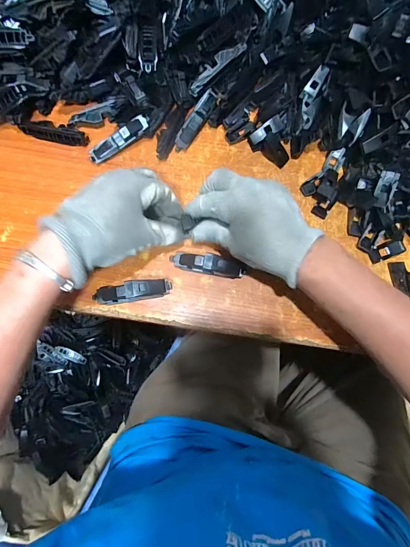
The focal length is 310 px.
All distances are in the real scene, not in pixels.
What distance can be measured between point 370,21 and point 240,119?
0.159m

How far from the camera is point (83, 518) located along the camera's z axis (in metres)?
0.224

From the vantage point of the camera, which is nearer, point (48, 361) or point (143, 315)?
point (143, 315)

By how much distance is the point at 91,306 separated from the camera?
33.7 centimetres

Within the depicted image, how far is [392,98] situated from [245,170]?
169 mm

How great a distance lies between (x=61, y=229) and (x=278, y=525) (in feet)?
0.981

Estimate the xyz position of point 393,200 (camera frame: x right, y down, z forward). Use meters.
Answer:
(0.217, -0.084, 0.360)

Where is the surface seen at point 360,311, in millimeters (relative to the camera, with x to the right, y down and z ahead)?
(131, 32, 263)

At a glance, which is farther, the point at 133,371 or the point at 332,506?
the point at 133,371

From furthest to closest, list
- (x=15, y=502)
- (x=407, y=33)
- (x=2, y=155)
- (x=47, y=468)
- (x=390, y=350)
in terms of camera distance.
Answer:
1. (x=47, y=468)
2. (x=15, y=502)
3. (x=2, y=155)
4. (x=407, y=33)
5. (x=390, y=350)

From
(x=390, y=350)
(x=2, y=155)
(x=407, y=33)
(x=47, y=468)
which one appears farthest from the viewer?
(x=47, y=468)

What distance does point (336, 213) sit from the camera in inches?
14.62

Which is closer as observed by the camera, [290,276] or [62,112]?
[290,276]

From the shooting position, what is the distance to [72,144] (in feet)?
1.249

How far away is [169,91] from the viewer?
368mm

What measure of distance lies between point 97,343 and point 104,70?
1.963ft

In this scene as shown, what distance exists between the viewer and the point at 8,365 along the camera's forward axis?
24.0 cm

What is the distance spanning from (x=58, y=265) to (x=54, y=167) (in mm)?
189

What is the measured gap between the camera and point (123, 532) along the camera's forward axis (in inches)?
8.52

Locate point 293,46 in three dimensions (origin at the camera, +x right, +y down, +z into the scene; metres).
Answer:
(0.105, -0.268, 0.370)

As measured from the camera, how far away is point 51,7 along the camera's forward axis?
324 millimetres

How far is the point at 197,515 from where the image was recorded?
0.248 meters

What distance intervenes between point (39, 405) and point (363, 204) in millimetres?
789
